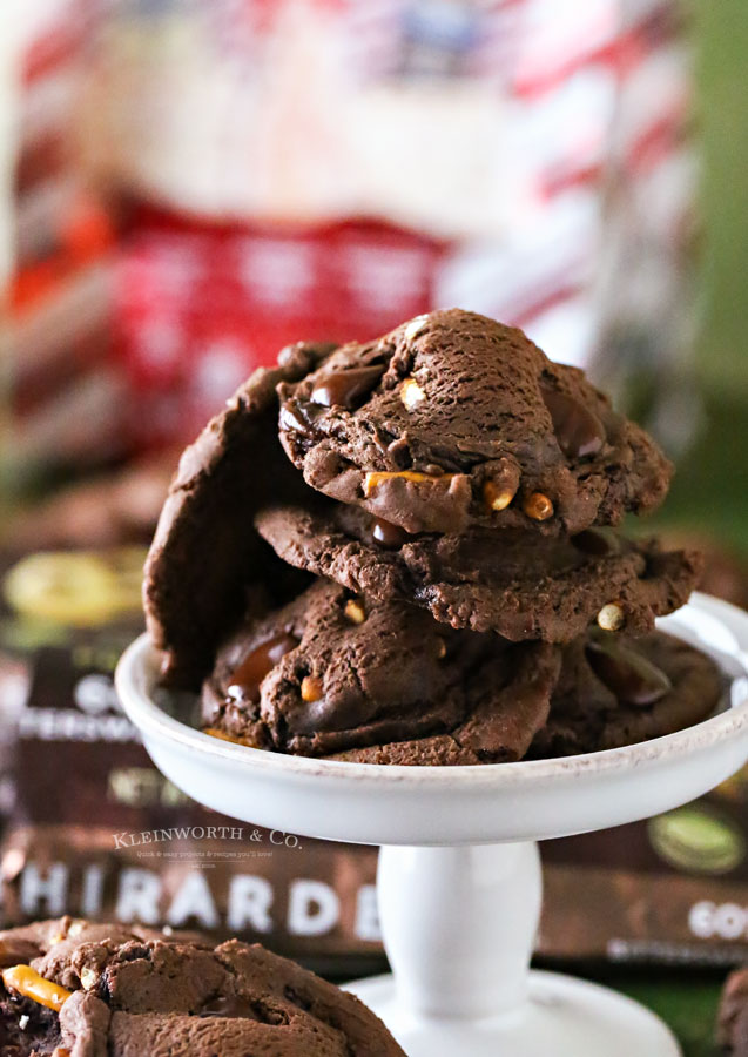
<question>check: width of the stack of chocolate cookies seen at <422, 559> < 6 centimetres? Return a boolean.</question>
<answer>false</answer>
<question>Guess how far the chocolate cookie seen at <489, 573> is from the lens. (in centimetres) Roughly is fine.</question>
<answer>34 centimetres</answer>
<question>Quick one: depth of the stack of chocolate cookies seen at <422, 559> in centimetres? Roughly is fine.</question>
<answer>34 centimetres</answer>
